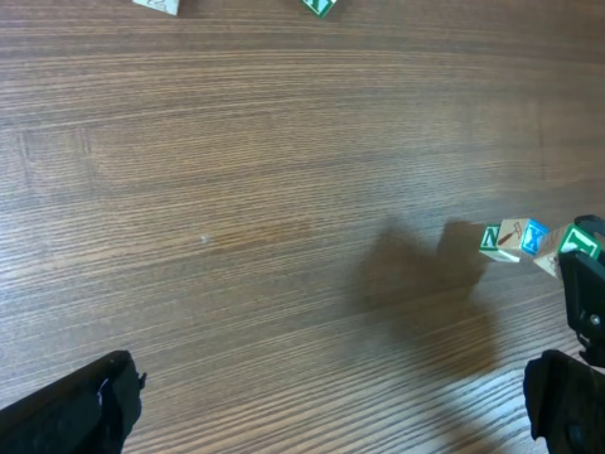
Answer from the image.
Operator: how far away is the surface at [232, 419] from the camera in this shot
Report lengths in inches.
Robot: roughly 12.8 in
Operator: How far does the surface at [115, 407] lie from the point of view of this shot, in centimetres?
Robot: roughly 9.0 cm
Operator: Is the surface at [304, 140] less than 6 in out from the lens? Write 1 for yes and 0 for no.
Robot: 0
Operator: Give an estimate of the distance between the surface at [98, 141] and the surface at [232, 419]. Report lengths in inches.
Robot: roughly 9.0 in
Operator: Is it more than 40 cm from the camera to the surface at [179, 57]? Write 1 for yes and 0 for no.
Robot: 0
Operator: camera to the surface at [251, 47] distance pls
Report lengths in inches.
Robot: roughly 13.2 in
